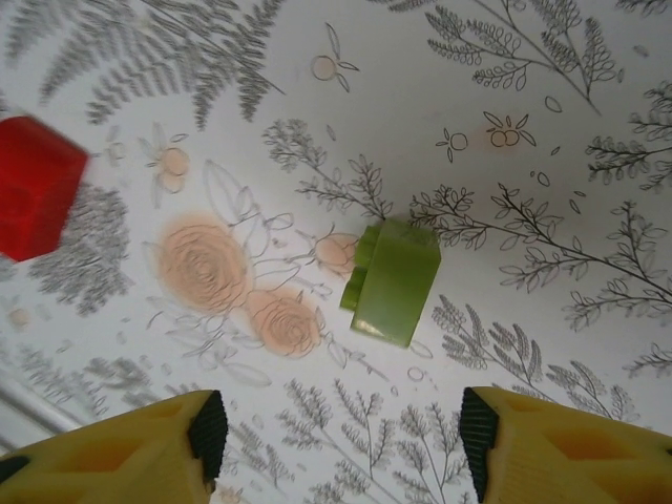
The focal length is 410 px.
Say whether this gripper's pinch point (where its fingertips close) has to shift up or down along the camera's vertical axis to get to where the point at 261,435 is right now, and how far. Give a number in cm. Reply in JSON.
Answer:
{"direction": "down", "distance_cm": 4.8}

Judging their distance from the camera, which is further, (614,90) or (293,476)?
(293,476)

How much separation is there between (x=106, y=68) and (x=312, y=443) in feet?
0.57

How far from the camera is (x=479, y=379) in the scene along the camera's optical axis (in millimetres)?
159

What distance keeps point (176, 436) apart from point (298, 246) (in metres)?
0.10

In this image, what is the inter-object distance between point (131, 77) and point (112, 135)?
2.4 centimetres

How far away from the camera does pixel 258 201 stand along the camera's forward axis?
6.12 inches

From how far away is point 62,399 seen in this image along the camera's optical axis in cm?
20.1

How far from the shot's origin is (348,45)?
135mm

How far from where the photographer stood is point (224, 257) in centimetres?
16.4

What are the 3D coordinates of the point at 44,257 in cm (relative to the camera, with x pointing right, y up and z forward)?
(-13.1, -0.3, 18.0)

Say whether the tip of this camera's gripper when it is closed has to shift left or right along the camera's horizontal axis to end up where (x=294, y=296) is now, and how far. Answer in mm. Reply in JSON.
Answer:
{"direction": "left", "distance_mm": 19}

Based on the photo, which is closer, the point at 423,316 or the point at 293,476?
the point at 423,316

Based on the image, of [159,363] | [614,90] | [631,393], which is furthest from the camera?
[159,363]

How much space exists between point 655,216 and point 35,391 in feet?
0.91

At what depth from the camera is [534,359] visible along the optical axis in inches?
6.02

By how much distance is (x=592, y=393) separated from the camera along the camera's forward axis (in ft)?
0.50

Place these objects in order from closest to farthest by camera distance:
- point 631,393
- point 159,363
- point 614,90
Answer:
point 614,90, point 631,393, point 159,363

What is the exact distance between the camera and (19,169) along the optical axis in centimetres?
15.0

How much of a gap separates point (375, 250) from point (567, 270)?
73 millimetres

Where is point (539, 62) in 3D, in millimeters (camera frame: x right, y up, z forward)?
(63, 59, 127)

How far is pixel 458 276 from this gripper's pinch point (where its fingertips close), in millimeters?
75

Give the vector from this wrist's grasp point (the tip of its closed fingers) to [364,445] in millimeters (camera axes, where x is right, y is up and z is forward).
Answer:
(10, -48, 83)

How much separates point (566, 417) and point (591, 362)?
9.3cm

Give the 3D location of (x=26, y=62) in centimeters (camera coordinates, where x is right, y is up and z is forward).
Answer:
(-12.1, 7.3, 15.7)

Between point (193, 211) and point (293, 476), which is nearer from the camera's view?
point (193, 211)

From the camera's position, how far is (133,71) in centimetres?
15.0
